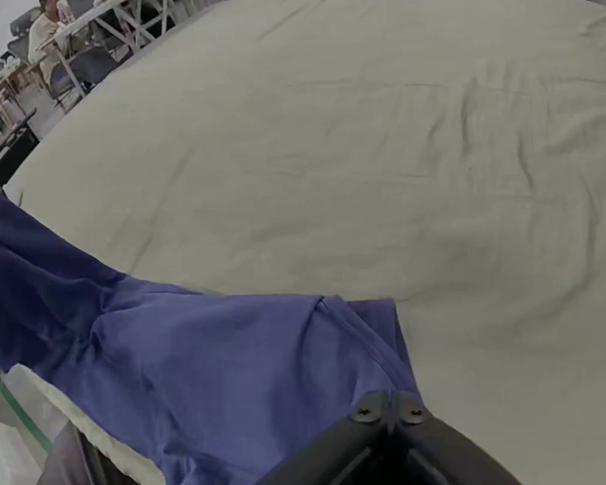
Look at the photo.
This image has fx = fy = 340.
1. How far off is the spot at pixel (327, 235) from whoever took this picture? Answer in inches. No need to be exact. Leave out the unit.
13
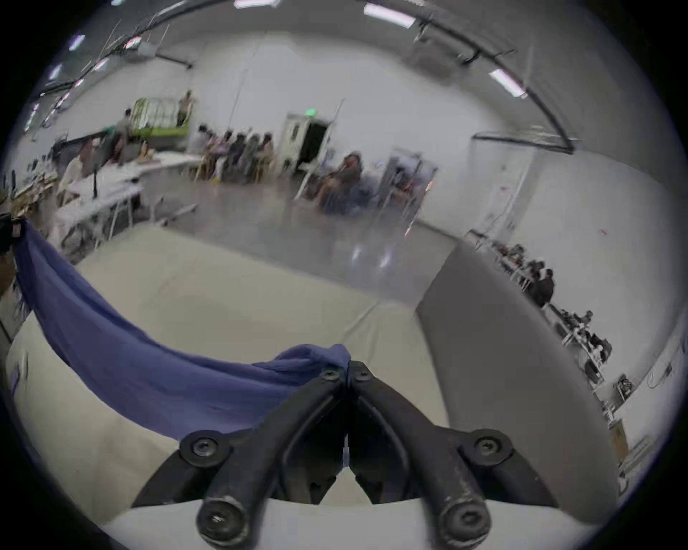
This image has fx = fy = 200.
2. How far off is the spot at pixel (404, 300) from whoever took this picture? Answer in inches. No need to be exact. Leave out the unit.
88
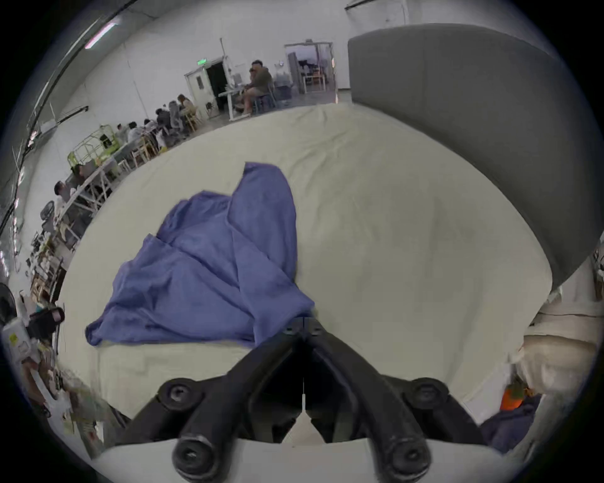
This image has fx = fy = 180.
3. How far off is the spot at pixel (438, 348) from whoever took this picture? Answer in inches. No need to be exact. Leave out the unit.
6
